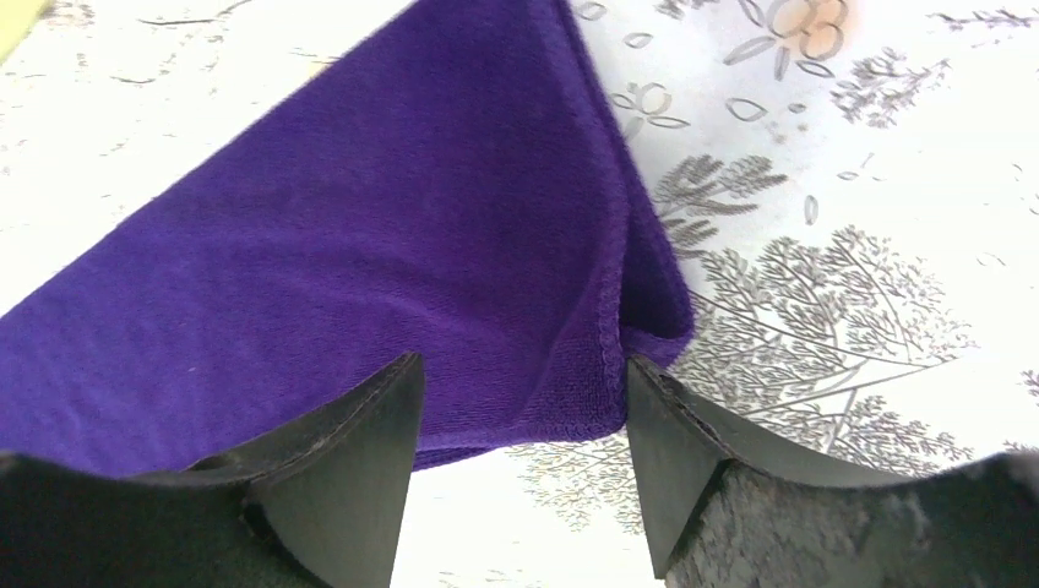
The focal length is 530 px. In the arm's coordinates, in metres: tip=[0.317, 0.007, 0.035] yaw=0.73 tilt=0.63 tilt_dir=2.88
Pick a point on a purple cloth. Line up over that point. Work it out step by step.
Purple cloth: pixel (417, 217)
Going straight down, the gripper lands at: (558, 320)
Error right in the image ≈ -0.053 m
Error up in the image ≈ 0.030 m
Image right, in the arm's axes = (cos(yaw), sin(yaw)) = (cos(0.73), sin(0.73)) = (0.745, 0.667)
Image up, in the arm's axes = (-sin(yaw), cos(yaw)) = (-0.667, 0.745)
Move = error right × image right + error up × image up = -0.053 × (0.745, 0.667) + 0.030 × (-0.667, 0.745) = (-0.059, -0.013) m
Goal = tip + move = (0.317, 0.007) + (-0.059, -0.013) = (0.258, -0.006) m
Distance to move = √((-0.059)² + (-0.013)²) = 0.060 m
Lined up before moving (within 0.02 m)? 0.060 ≥ 0.02, so no
